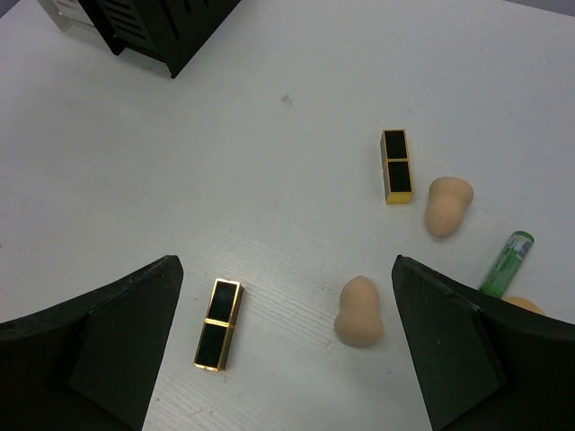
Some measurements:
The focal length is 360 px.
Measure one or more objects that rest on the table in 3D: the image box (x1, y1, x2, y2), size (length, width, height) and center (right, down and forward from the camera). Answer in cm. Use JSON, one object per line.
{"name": "beige peanut-shaped object", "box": [425, 177, 474, 238], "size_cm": [5.0, 3.6, 3.4], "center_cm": [14.5, -0.4, 32.4]}
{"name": "black and gold box", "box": [380, 130, 413, 204], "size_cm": [7.3, 2.5, 2.1], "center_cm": [10.6, -4.6, 35.3]}

